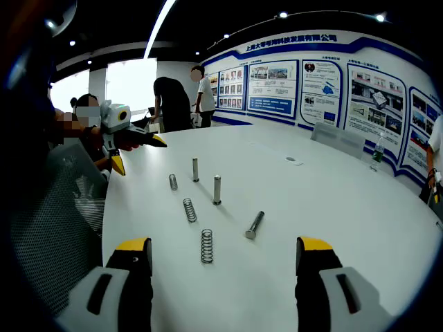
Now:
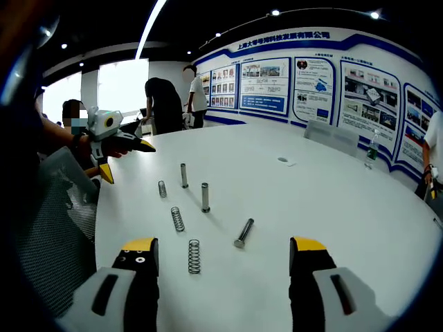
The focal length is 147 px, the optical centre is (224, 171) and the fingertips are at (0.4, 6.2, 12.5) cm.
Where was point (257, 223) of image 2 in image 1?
[266, 216]
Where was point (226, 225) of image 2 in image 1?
[237, 217]
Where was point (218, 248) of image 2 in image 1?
[229, 239]
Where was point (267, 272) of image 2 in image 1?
[277, 263]
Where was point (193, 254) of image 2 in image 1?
[205, 244]
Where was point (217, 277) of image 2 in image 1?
[227, 266]
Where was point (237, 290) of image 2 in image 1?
[247, 280]
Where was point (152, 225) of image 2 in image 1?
[163, 216]
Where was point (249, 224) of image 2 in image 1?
[260, 216]
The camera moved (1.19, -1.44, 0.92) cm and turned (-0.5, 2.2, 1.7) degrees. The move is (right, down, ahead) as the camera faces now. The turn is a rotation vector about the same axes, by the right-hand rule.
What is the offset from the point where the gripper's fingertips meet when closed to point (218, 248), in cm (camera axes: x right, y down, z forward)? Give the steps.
In image 1: (229, 239)
Lens distortion: too large to triangulate
Depth by eye ≈ 19.2 cm
Right of the camera ≈ -0.8 cm
Down from the camera ≈ 11.2 cm
From the fingertips = (right, down, depth) - fingertips = (-0.8, 11.2, 19.2) - (0.4, 6.2, 12.5) = (-1.2, 5.0, 6.7) cm
Between the fingers? no
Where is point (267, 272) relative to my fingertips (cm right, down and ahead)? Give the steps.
In image 1: (277, 263)
Lens distortion: too large to triangulate
Depth by eye ≈ 15.5 cm
Right of the camera ≈ 5.8 cm
Down from the camera ≈ 13.4 cm
From the fingertips = (right, down, depth) - fingertips = (5.8, 13.4, 15.5) - (0.4, 6.2, 12.5) = (5.4, 7.2, 3.0) cm
Between the fingers? no
